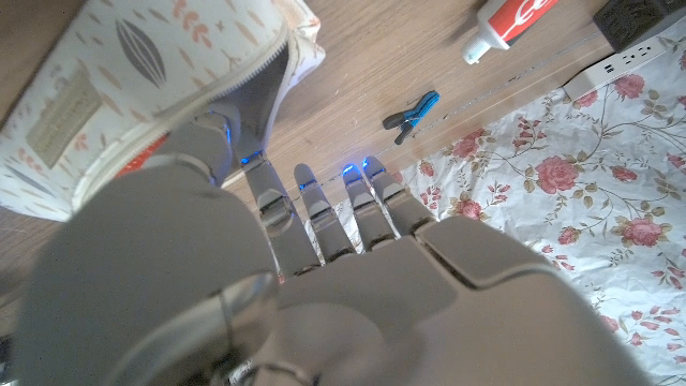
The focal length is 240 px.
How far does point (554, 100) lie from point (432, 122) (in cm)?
44.1

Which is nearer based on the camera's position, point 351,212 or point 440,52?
point 440,52

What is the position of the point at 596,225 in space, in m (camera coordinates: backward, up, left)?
(-0.518, -0.054, -0.558)

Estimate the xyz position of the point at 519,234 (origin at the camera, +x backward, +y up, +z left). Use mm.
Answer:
(-564, -77, -428)

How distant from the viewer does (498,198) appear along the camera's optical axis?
1.925 feet

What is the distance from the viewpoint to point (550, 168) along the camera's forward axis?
56.0 centimetres

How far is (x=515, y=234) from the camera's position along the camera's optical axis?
0.569 meters

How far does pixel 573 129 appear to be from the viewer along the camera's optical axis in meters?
0.577

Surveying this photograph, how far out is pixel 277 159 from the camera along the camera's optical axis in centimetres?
28.2

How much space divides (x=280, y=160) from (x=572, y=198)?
646mm

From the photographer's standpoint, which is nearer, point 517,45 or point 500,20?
point 500,20

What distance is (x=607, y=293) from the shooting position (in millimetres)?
506

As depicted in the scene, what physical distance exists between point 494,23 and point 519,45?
15.9cm

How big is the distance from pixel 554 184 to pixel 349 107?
57.4 centimetres

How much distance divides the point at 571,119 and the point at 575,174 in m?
0.137

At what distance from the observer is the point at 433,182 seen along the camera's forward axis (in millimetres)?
649

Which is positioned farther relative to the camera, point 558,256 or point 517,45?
point 558,256

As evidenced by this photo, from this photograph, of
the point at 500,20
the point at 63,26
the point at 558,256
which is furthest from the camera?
the point at 558,256

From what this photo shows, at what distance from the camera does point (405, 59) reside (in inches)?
8.41

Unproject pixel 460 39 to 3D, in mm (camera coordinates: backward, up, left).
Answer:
(-223, 136, -114)

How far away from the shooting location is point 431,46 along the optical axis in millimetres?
214

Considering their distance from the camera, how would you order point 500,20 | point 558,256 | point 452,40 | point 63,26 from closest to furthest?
point 63,26 → point 500,20 → point 452,40 → point 558,256

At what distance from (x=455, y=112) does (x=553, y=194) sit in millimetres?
345
